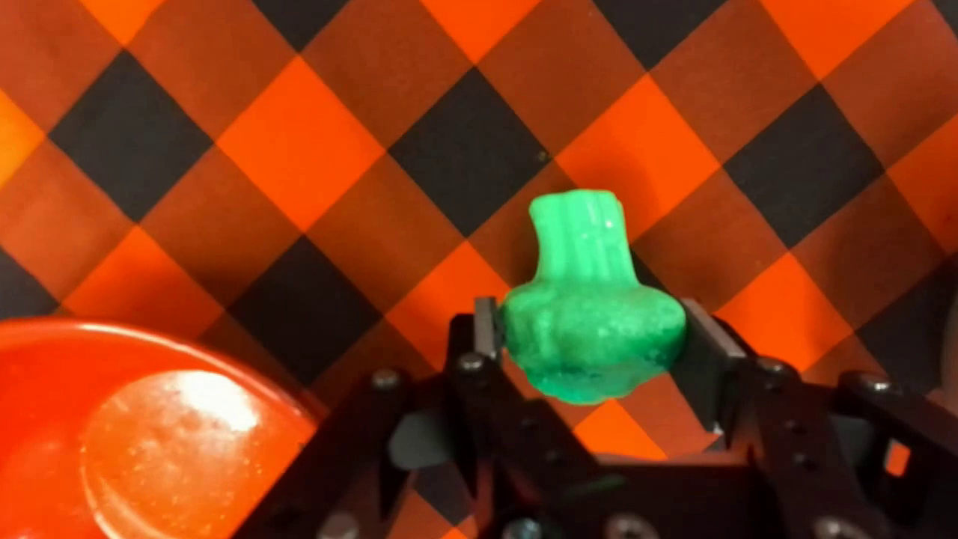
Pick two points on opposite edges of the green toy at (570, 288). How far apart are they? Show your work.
Physical size ≈ 5.8 cm
Edge pixels: (534, 227), (631, 390)
Size in pixels = √((631 − 534)² + (390 − 227)²) = 190 px
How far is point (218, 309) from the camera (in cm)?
20.5
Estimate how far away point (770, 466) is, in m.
0.088
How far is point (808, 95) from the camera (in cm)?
18.4
